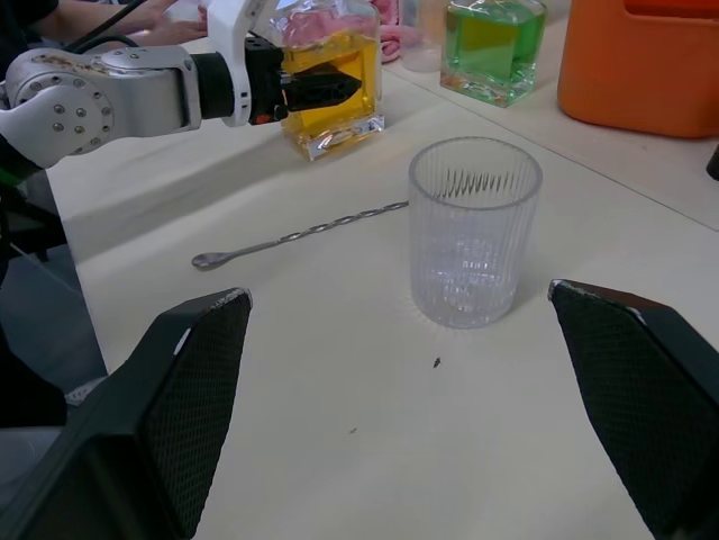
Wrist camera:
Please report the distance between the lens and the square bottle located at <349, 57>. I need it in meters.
around 0.39 meters
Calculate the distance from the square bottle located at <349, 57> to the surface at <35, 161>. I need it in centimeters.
around 25 centimeters
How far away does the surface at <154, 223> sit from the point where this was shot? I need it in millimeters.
around 365 millimeters
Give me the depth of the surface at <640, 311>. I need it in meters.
around 0.07 meters
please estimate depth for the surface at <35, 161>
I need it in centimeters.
around 28 centimeters
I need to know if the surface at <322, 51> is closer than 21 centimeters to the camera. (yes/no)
no
